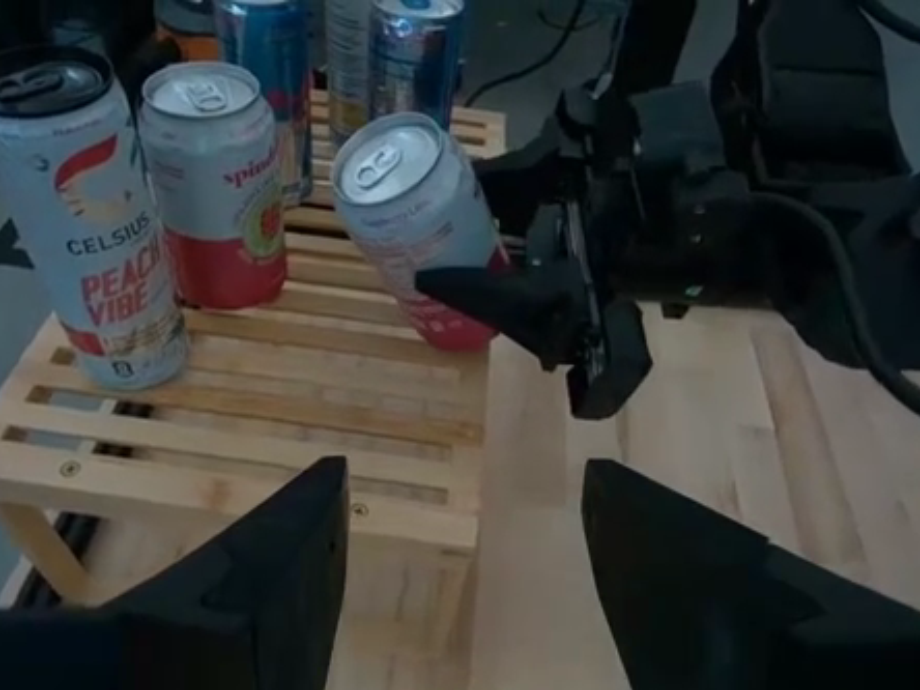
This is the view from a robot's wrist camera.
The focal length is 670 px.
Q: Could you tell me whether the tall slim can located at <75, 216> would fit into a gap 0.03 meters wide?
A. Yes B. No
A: B
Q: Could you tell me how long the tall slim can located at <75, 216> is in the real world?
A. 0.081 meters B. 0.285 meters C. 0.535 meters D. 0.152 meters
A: D
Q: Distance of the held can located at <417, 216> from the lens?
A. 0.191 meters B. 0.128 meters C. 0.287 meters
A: C
